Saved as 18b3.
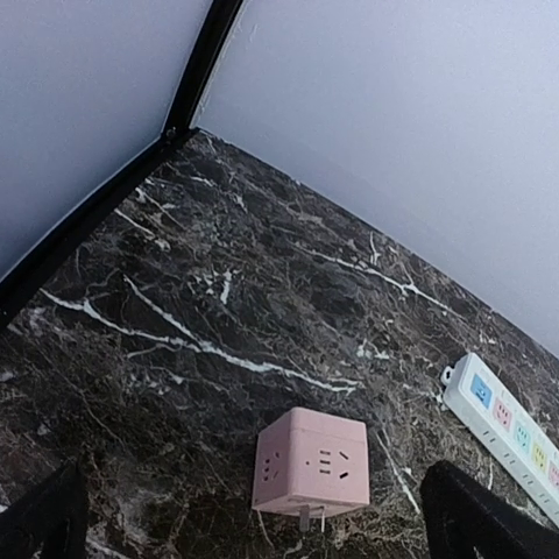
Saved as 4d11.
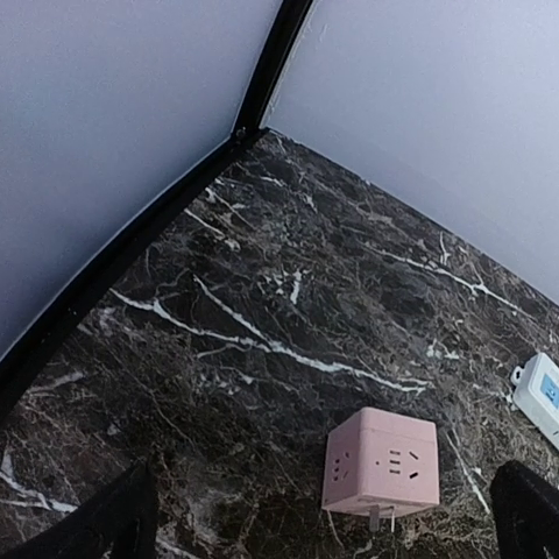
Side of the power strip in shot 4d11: right.
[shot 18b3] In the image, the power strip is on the right.
